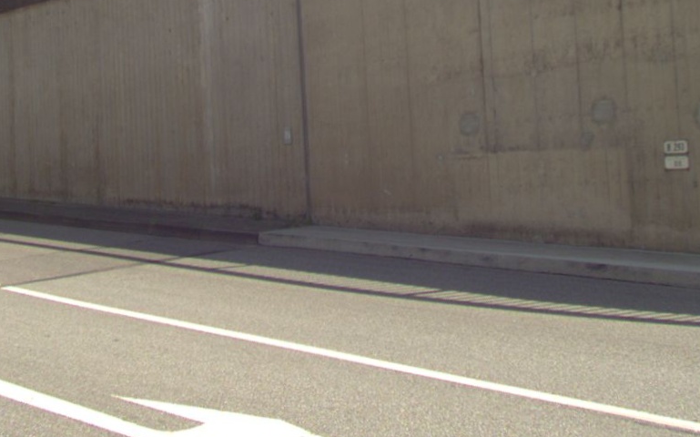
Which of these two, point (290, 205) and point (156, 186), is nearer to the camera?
point (290, 205)

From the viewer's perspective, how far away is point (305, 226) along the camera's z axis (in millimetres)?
12012

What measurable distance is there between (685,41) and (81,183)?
9858mm

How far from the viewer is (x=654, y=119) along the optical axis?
31.2ft

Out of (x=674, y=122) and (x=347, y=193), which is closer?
(x=674, y=122)

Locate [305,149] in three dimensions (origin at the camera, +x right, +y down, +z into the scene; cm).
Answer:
(-60, -90, 1210)

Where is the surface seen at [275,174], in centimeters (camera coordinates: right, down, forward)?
(-103, -59, 1244)

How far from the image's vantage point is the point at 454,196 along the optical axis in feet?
35.6

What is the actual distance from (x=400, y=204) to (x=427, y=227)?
17.6 inches

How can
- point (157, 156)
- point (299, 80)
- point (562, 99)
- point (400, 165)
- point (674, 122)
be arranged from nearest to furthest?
1. point (674, 122)
2. point (562, 99)
3. point (400, 165)
4. point (299, 80)
5. point (157, 156)

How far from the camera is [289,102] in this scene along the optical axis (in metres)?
12.2

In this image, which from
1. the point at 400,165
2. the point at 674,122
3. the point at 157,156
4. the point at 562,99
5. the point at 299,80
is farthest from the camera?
the point at 157,156

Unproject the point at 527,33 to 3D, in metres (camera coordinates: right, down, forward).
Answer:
(1.97, -2.01, 10.21)

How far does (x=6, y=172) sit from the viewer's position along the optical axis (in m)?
16.4

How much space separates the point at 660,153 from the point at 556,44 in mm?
1572

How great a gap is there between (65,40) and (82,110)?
1.31 meters

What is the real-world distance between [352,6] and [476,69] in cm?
193

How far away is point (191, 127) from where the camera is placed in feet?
43.9

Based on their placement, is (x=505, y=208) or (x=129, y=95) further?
(x=129, y=95)

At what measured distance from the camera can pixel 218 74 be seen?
13.0 metres

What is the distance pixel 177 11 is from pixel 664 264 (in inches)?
316

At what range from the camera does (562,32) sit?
997 centimetres

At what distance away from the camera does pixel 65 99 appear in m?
15.2
